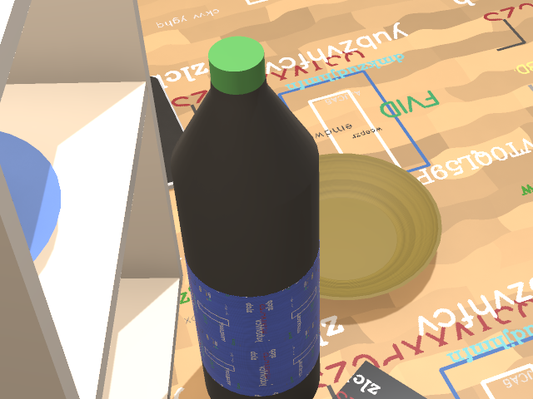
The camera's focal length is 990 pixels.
Operator: How far away does the bottle at pixel (251, 232) sit from the point where this was shot, in cm?
Robot: 56.5
Operator: How far is the plate at pixel (372, 226) from where the picture was taken, in cm?
Robot: 84.5
Operator: Who is nearer to the camera, the surface at (117, 189) or the surface at (171, 217)?
Robot: surface at (117, 189)
